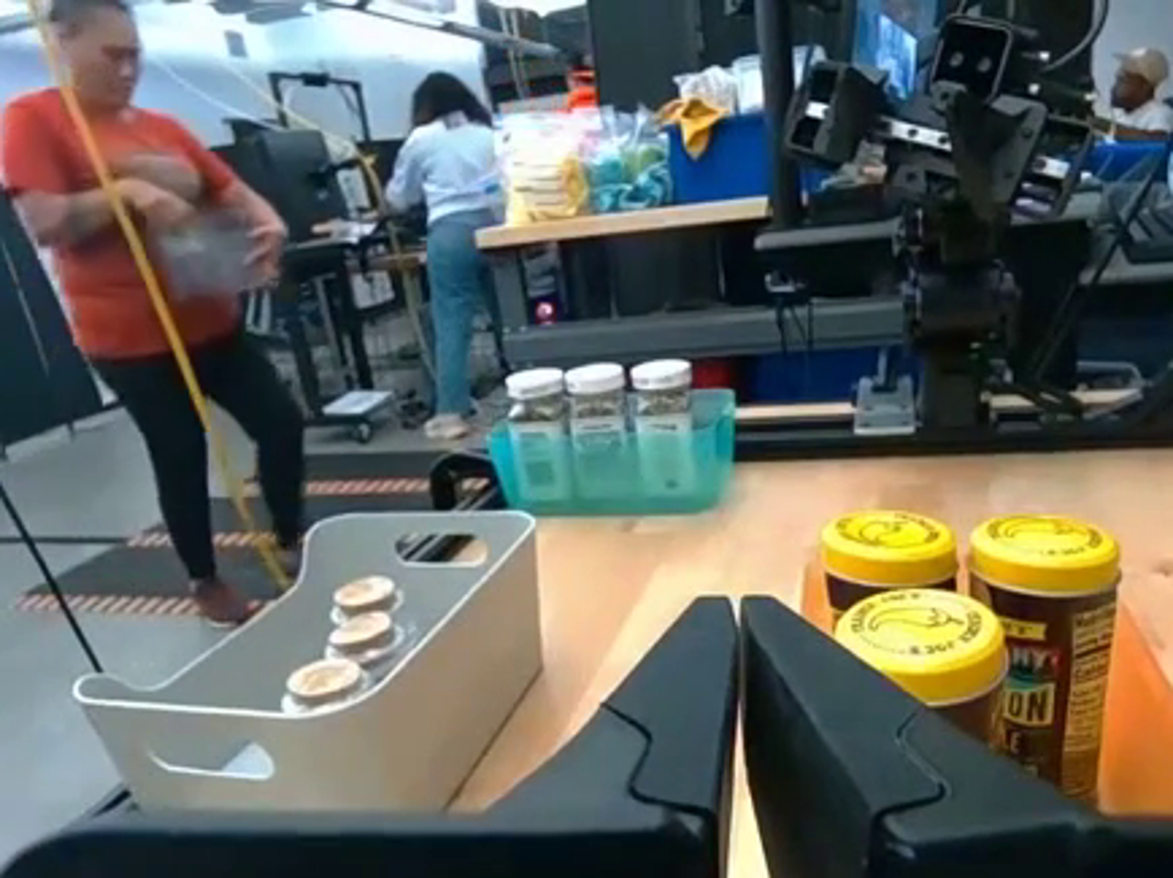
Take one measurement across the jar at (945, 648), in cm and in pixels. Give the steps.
True span ≈ 4.6 cm
Edge pixels: (872, 598), (1001, 687)
Span in the image = √((1001 - 872)² + (687 - 598)²) = 157 px
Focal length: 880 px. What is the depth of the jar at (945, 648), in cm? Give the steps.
Distance from the camera = focal length · true span / span in the image = 880 · 4.6 / 157 = 25.8 cm
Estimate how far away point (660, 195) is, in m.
2.395
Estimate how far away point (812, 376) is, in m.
2.497
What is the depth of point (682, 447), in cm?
65.8
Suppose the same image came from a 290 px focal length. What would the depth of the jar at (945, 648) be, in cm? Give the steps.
Distance from the camera = focal length · true span / span in the image = 290 · 4.6 / 157 = 8.5 cm
